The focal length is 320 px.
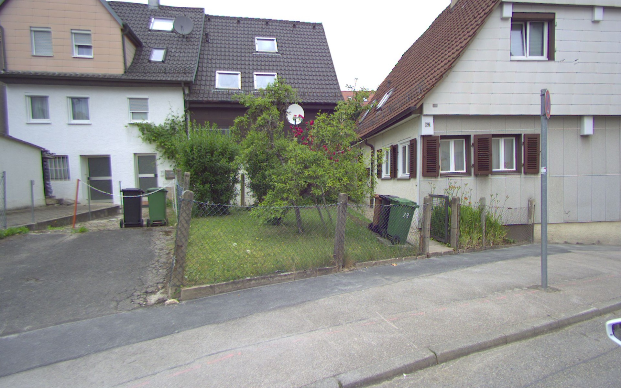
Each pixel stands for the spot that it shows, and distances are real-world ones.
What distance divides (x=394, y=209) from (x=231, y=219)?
4317 millimetres

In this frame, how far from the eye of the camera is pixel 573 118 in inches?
351

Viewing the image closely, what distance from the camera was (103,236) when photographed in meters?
5.99

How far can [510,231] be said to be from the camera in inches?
350

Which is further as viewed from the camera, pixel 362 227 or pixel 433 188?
pixel 433 188

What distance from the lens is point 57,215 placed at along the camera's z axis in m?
7.90

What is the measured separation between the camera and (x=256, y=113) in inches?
255

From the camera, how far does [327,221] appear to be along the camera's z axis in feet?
27.8

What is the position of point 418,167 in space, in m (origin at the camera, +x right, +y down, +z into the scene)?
(2.86, -0.77, 8.62)

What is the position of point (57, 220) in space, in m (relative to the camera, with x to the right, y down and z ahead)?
(-6.28, 0.58, 7.82)

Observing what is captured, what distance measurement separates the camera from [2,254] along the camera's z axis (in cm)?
470

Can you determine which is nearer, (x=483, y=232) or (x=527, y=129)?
(x=483, y=232)

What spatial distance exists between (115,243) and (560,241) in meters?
11.0

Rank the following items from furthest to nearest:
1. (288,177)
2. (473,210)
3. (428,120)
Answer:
(428,120) > (473,210) > (288,177)

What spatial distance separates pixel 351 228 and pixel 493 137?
5.13 metres

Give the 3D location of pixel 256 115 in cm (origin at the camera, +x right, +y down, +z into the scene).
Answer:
(-115, -160, 658)

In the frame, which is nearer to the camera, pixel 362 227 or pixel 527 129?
pixel 362 227

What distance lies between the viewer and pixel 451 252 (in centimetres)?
699

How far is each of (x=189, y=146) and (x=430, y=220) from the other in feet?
21.5

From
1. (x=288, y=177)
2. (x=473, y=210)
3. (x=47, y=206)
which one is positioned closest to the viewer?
(x=288, y=177)

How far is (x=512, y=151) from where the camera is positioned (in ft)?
29.4

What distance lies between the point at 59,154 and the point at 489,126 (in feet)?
53.3

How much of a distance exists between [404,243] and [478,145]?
3943 millimetres
